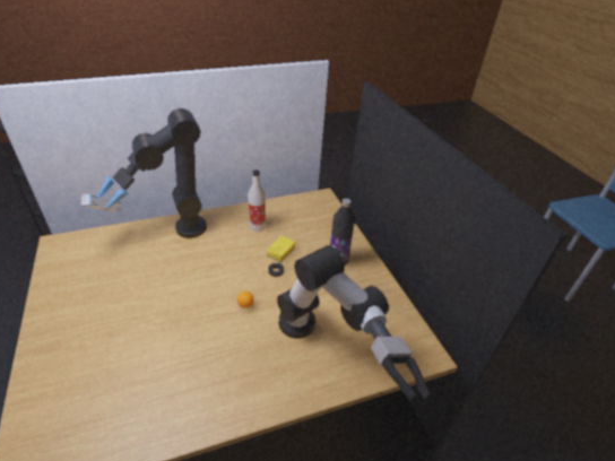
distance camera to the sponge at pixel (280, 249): 1.73 m
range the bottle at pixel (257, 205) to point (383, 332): 0.84 m
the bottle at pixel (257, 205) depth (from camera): 1.76 m
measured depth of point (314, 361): 1.37 m
